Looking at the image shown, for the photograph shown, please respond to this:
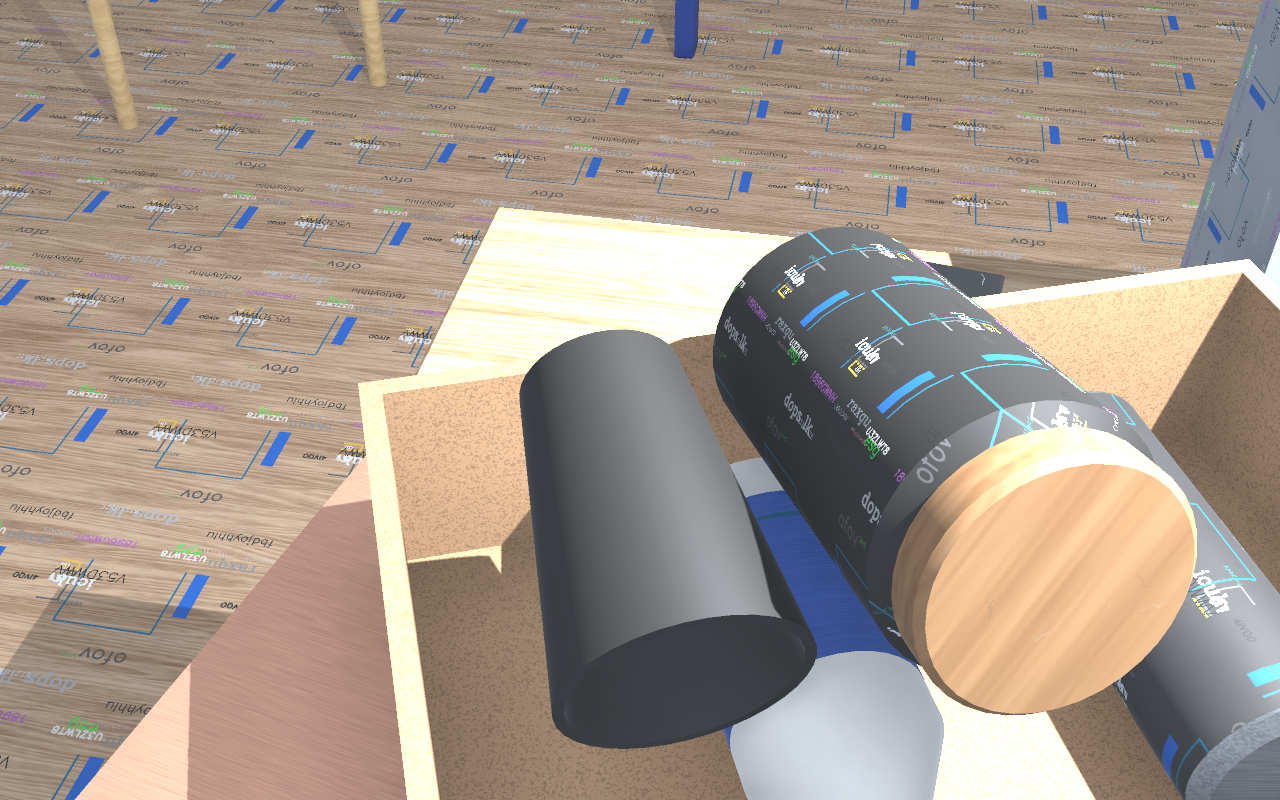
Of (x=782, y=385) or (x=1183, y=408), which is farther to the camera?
(x=1183, y=408)

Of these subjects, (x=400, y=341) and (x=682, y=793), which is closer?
(x=682, y=793)

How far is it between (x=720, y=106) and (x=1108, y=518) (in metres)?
1.883

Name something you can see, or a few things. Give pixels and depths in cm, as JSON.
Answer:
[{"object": "cup", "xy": [648, 553], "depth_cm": 31.7}]

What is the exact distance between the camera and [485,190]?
6.287ft

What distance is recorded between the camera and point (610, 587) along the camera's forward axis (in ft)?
1.032

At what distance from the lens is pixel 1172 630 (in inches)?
14.71

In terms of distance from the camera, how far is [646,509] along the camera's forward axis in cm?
32.5

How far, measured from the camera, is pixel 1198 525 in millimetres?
396

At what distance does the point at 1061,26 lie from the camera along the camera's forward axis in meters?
2.330

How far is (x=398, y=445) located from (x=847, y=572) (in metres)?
0.164

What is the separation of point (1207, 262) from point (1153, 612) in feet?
0.834

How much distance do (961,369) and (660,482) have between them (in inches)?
2.99

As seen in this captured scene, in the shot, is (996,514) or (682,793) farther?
(682,793)

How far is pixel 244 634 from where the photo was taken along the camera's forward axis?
0.435 metres

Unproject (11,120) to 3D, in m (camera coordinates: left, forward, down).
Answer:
(0.947, 2.066, -0.421)

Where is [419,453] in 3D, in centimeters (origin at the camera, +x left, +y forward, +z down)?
(6.9, 42.8, 1.7)

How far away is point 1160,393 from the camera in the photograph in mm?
489
